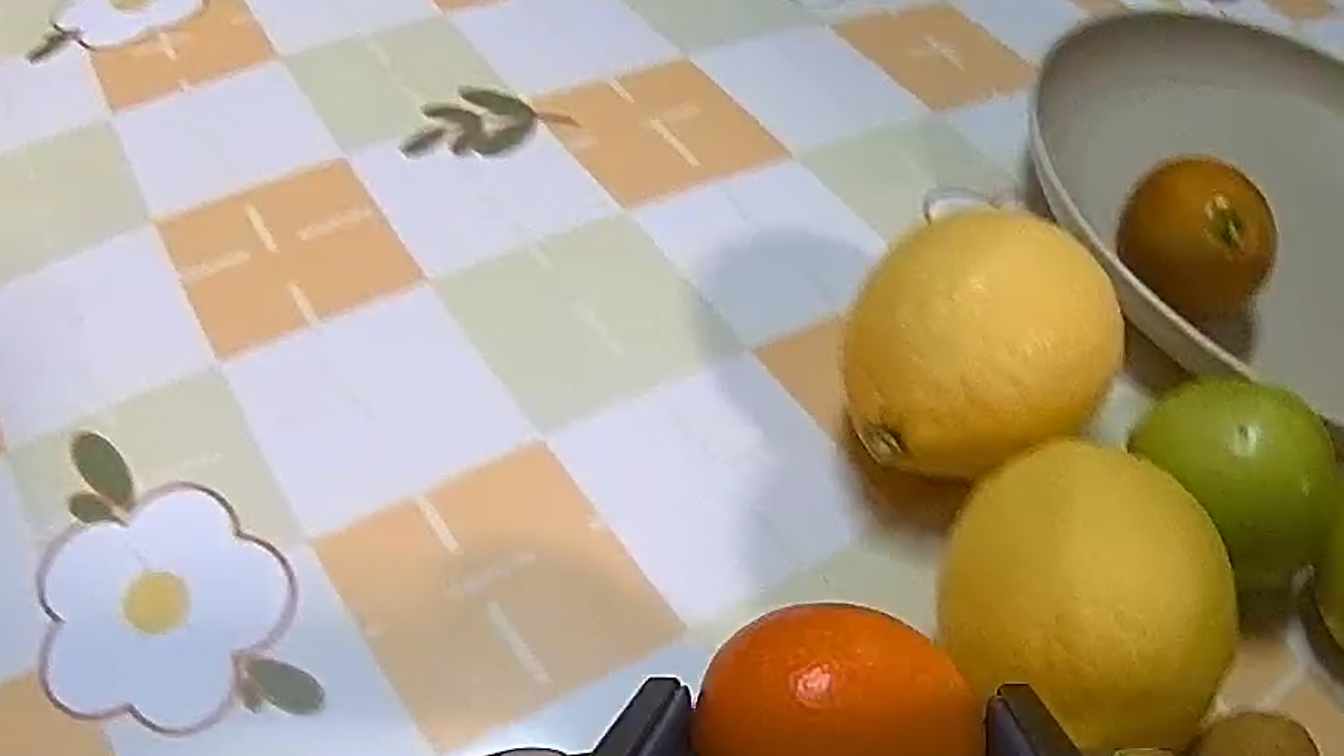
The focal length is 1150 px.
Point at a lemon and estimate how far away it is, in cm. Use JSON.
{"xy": [1083, 572], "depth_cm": 18.5}
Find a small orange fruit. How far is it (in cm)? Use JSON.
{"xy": [1194, 238], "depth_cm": 27.4}
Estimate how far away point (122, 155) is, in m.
0.268
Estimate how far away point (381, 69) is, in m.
0.309
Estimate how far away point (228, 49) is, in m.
0.304
